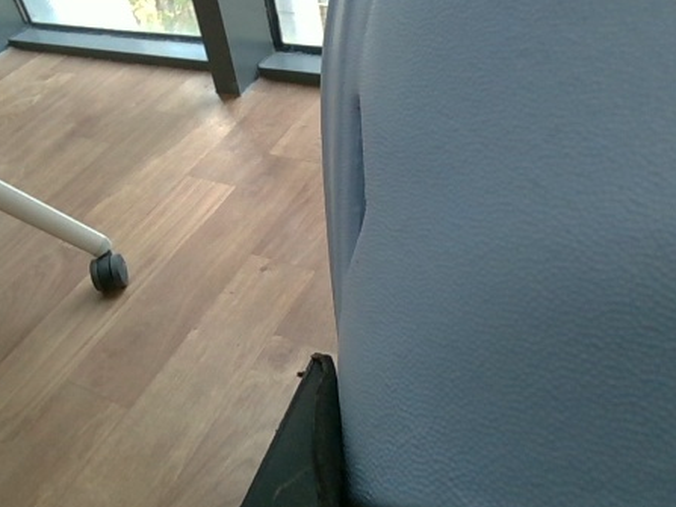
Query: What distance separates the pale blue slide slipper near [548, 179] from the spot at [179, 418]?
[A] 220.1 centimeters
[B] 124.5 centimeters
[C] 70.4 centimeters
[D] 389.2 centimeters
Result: [C] 70.4 centimeters
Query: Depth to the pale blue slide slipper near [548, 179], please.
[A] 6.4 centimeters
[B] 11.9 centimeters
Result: [A] 6.4 centimeters
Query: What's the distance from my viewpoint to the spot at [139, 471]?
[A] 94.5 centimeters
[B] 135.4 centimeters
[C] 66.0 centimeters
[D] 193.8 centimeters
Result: [C] 66.0 centimeters
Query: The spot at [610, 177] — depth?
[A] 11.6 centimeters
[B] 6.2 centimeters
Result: [B] 6.2 centimeters
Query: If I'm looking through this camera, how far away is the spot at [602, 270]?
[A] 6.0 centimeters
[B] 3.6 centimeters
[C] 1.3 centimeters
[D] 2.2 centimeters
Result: [A] 6.0 centimeters
